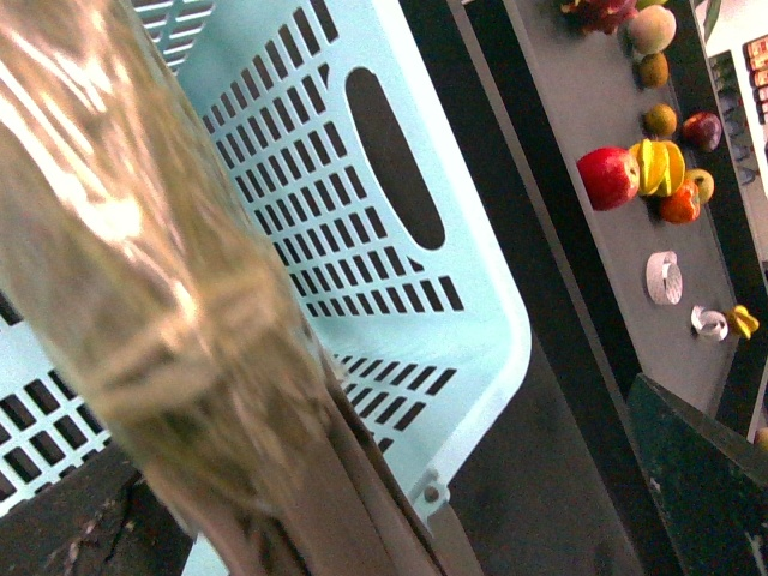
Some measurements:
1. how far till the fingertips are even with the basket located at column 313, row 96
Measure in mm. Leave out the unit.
212
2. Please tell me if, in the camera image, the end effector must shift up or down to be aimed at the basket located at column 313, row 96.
up
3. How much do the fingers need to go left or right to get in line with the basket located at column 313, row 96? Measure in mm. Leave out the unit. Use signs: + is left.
50
